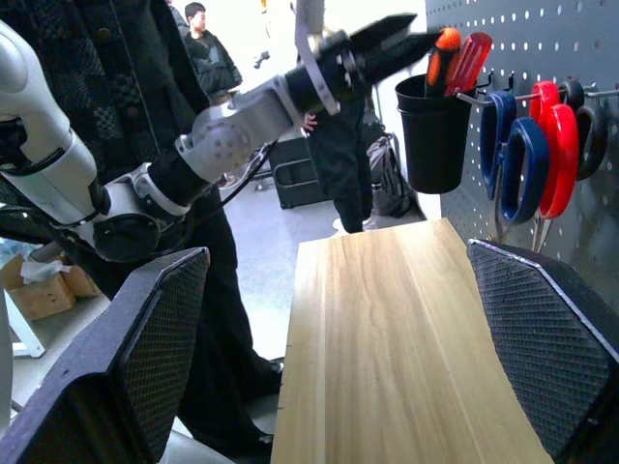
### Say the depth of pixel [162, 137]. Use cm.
66.6 cm or so.

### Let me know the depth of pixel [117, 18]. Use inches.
Approximately 22.0 in.

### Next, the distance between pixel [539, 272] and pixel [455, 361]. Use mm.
~392 mm

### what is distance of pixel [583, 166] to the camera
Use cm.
Approximately 22.7 cm.

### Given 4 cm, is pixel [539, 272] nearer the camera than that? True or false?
false

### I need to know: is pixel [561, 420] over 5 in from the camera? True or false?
false

